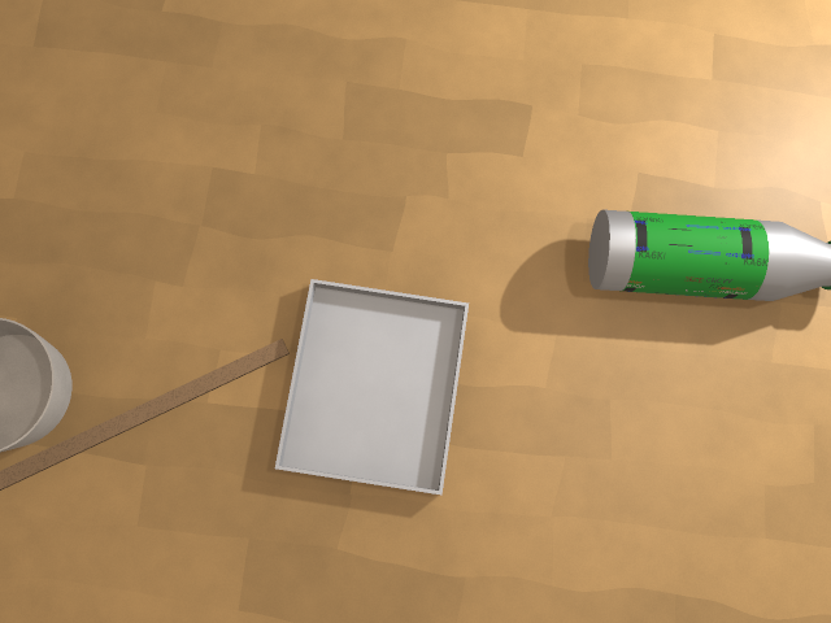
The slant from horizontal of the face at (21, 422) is 0°.
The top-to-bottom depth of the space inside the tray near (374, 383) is 1.1 centimetres.
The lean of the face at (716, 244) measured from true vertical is 90°.
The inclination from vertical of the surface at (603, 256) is 1°.
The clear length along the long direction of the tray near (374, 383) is 11.1 centimetres.
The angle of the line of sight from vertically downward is 12°.
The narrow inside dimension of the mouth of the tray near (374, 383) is 9.4 centimetres.
